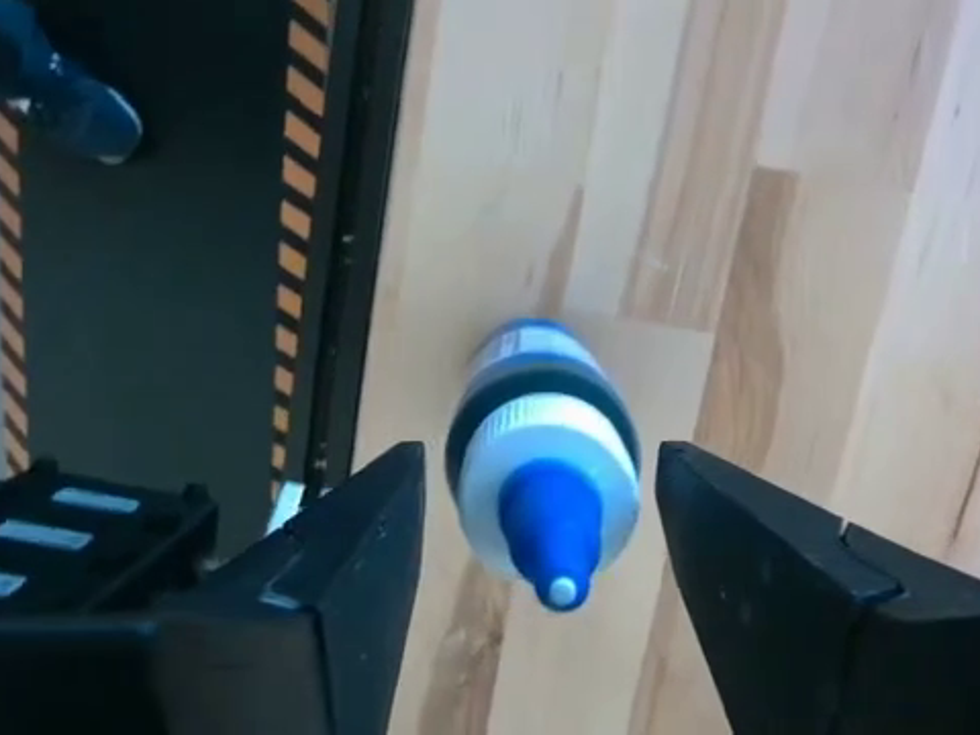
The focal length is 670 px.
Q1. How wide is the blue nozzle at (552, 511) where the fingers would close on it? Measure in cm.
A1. My estimate is 1.2 centimetres.

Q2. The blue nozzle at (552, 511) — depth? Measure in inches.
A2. The camera is 3.4 inches from the blue nozzle at (552, 511).

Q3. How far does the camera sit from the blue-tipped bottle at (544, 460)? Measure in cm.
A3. It's roughly 9.6 centimetres from the lens.

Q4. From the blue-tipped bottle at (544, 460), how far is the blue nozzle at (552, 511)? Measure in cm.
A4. About 1.0 centimetres, straight-line.

